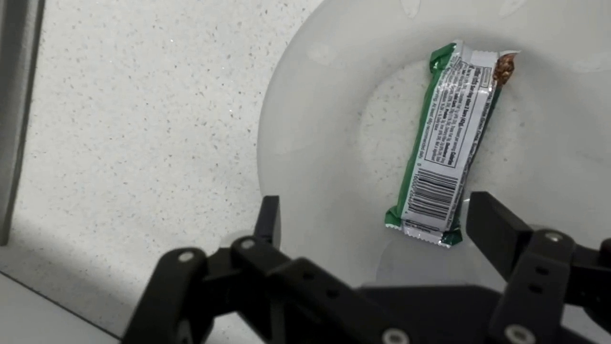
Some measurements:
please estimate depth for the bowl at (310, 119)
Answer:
8.3 inches.
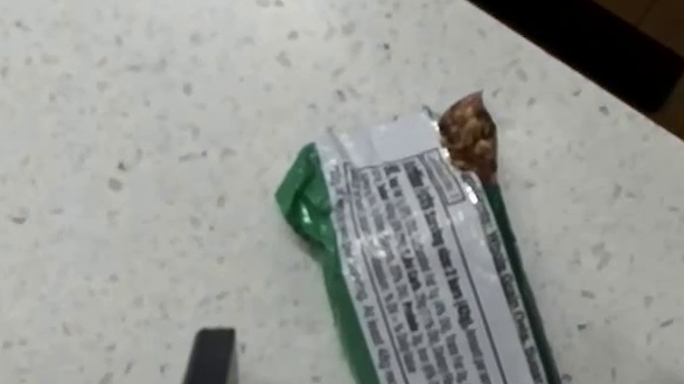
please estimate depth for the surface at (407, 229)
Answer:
6.8 inches.
